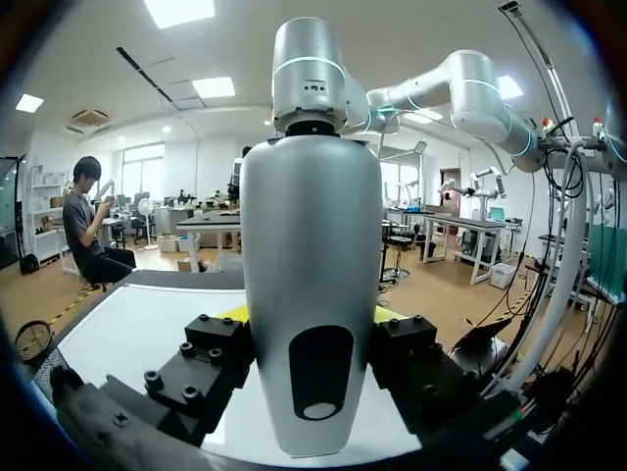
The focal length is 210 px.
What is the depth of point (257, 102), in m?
3.06
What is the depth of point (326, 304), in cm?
6.8
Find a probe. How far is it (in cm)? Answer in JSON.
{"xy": [312, 294], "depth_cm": 6.8}
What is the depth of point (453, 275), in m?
2.38
